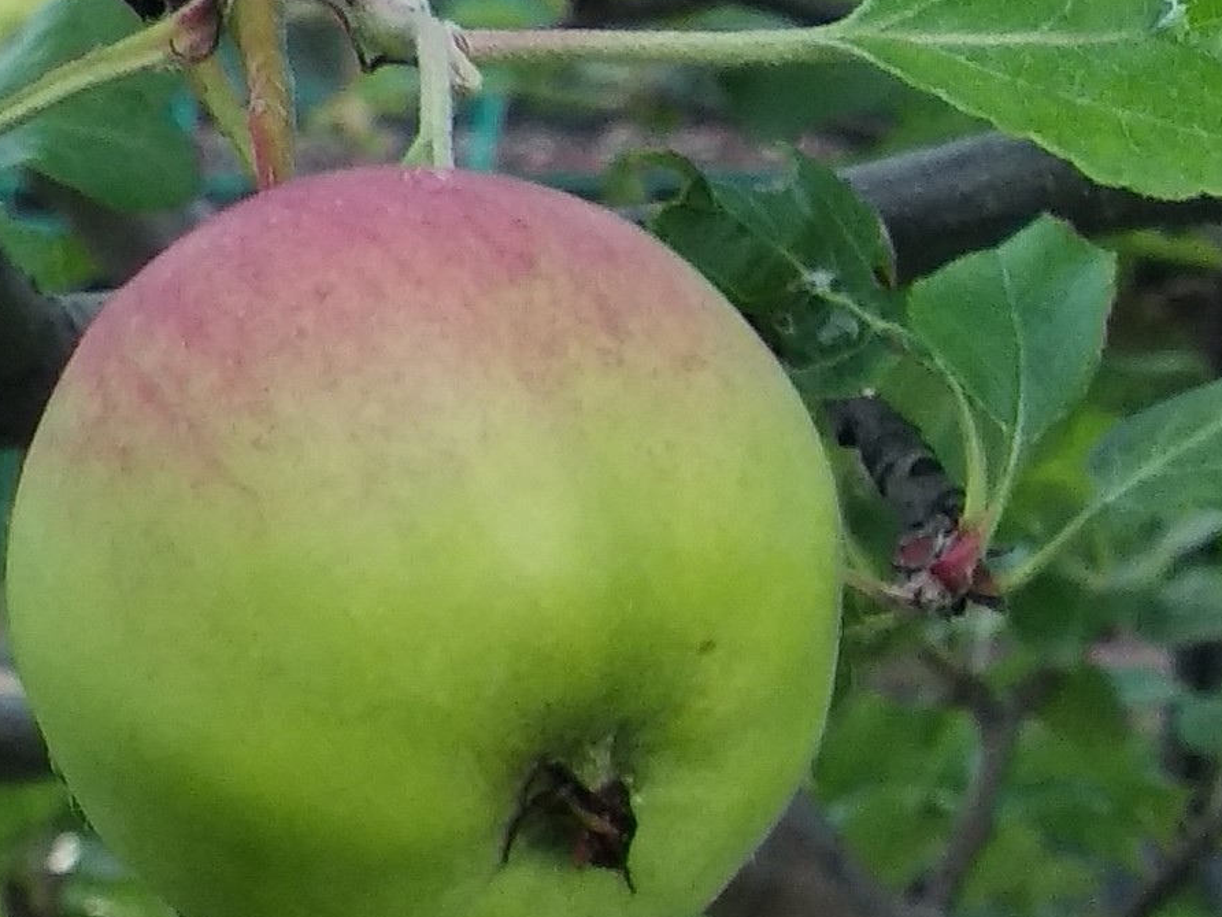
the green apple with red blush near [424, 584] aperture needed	7 centimeters
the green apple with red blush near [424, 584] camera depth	34 centimeters
